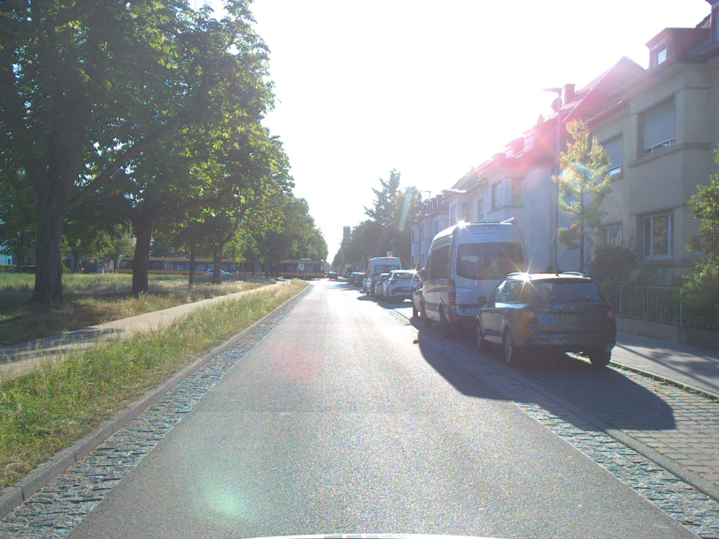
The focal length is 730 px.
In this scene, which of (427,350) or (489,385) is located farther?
(427,350)

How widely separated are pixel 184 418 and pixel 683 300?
1141 centimetres

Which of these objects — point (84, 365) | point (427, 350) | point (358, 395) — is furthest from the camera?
point (427, 350)

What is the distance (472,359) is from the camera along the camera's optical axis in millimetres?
13206

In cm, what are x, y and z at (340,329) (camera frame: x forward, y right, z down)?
(1944, -50, 152)

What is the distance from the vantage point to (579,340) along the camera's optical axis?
37.1ft

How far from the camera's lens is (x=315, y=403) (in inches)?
322

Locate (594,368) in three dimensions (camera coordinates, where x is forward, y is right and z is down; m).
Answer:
(11.65, 3.75, 1.50)

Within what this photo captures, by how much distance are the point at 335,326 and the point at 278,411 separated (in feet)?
41.0

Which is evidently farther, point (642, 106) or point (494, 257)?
point (642, 106)

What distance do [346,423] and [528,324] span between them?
5.11 m

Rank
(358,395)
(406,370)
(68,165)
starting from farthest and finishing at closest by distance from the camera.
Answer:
1. (68,165)
2. (406,370)
3. (358,395)

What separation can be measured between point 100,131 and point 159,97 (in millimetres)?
2004

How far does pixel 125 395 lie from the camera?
8.02 m

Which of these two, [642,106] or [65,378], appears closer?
[65,378]

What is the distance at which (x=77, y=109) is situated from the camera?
18355 millimetres

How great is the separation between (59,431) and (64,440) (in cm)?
32

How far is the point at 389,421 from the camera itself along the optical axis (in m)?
7.23

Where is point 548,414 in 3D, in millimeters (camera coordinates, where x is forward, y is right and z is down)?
(7886, 2044, 1497)

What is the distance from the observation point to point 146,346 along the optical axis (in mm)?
11609

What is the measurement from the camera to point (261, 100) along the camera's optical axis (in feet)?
71.0

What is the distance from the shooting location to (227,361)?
12129 millimetres

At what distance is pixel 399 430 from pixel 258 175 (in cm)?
2279
